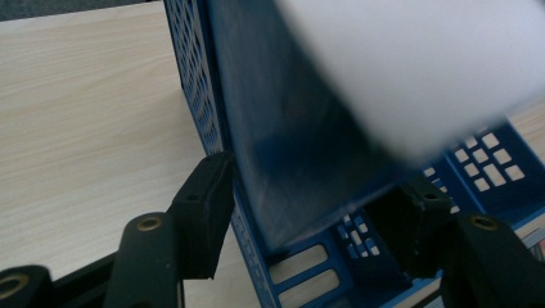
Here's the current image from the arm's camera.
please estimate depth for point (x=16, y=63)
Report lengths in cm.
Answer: It's about 28.7 cm away.
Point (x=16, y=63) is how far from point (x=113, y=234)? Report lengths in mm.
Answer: Just about 213 mm.
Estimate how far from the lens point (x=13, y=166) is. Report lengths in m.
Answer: Point (x=13, y=166) sits about 0.246 m away.
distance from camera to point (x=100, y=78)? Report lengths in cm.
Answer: I'd say 29.6 cm.
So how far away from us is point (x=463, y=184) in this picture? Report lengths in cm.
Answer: The depth is 21.3 cm.
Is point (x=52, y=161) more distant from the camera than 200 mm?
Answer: Yes
